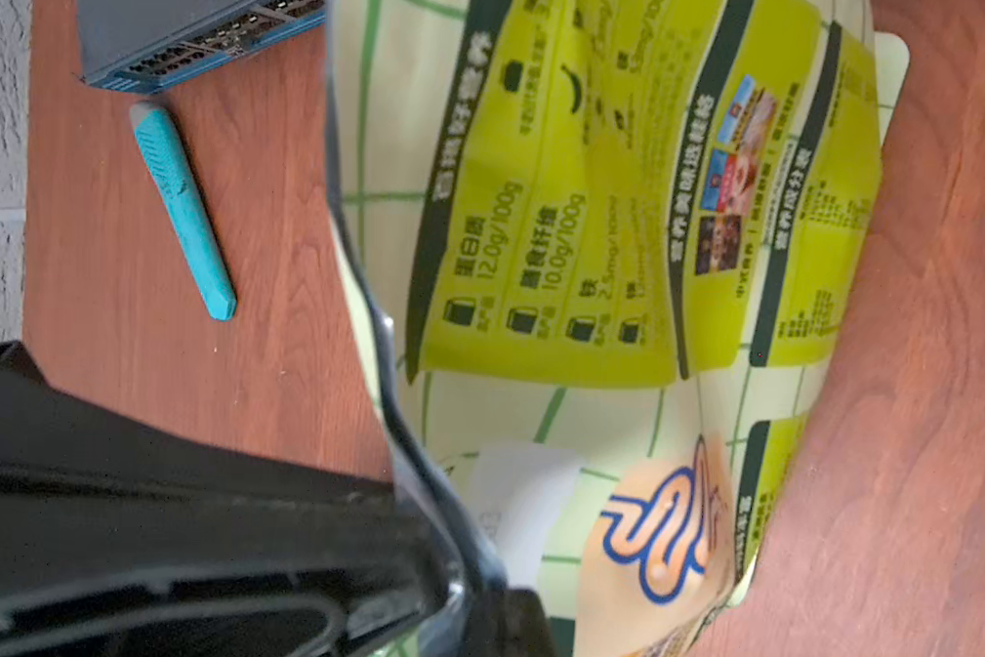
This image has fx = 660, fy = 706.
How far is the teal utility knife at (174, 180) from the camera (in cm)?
43.4
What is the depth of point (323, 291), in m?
0.382
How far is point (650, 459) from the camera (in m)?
0.133
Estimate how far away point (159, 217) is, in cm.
47.0
